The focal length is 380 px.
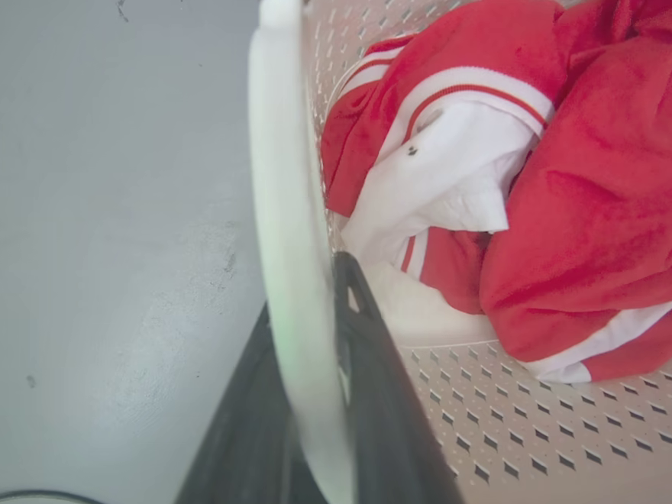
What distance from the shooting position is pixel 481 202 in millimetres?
204

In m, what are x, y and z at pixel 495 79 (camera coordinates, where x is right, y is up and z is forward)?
(0.086, 0.094, 0.199)

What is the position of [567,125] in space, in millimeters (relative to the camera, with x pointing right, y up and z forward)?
(120, 65, 190)

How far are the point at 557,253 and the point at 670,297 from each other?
74 millimetres

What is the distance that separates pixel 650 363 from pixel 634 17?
0.211m

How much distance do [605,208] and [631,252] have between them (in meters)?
0.030

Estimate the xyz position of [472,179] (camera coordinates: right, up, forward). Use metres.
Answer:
(0.074, 0.039, 0.203)

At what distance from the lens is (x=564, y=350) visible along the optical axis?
23.4cm

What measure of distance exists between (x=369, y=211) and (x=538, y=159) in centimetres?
9.4

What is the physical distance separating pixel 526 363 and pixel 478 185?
12.4 centimetres

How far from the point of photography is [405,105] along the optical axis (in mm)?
217

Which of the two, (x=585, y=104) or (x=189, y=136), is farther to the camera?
(x=189, y=136)

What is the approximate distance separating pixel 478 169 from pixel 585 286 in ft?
0.300

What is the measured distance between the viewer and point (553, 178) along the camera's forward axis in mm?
196

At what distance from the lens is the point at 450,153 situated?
199 millimetres

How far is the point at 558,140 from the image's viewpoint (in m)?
0.191

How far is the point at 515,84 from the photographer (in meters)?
0.200

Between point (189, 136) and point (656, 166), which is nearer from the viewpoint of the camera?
point (656, 166)

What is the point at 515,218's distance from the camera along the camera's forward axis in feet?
0.679

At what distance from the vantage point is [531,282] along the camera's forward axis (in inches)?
8.74
